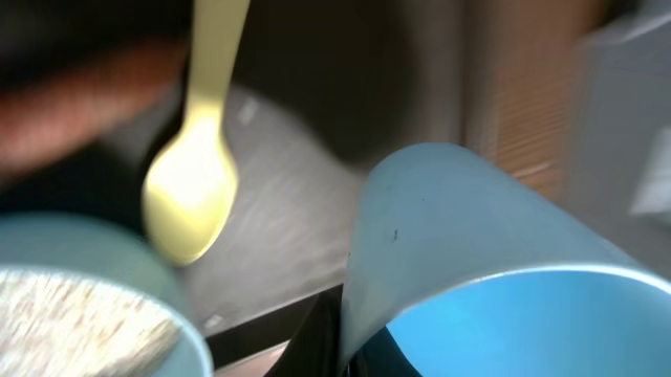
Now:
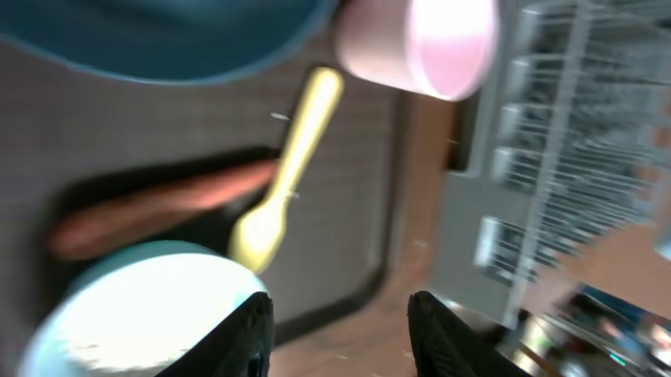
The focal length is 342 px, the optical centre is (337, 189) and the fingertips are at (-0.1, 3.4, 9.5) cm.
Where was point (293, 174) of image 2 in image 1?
[227, 63]
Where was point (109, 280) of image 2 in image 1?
out of view
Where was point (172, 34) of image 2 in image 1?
out of view
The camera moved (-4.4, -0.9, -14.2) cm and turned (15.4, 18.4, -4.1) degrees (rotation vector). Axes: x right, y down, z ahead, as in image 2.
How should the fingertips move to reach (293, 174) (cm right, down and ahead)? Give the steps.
Same point in image 1: (227, 63)
Lens distortion: small
With the camera's turn undone = (227, 63) rotated by (-15.4, -18.4, 4.1) degrees = (107, 136)
Disparity in x = 107 - 293 = -186 px
Pixels from centre = 107 - 337 = -230 px
Depth = (focal length * move right - pixels from centre * move ahead) / disparity = (342 * (-4.4) - (-230) * (-14.2)) / (-186) = (-1504.8 - 3266) / (-186) = -4770.8 / (-186) = 25.6 cm
Right of the camera = (x - centre x) * depth / focal length = (293 - 337) * 25.6 / 342 = -3.3 cm
Down from the camera = (y - centre y) * depth / focal length = (174 - 189) * 25.6 / 342 = -1.1 cm
From the fingertips = (right, down, depth) - fingertips = (-3.3, -1.1, 25.6) - (-0.1, 3.4, 9.5) = (-3.2, -4.5, 16.1) cm
Would closing now pinch that exact spot? no
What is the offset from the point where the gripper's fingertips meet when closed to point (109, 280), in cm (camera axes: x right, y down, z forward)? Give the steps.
Same point in image 1: out of view, so can't triangulate
Depth ~ 16.5 cm
Right of the camera ~ -11.2 cm
Down from the camera ~ 4.5 cm
From the fingertips = (right, down, depth) - fingertips = (-11.2, 4.5, 16.5) - (-0.1, 3.4, 9.5) = (-11.1, 1.1, 7.0) cm
Would closing now pinch that exact spot? no
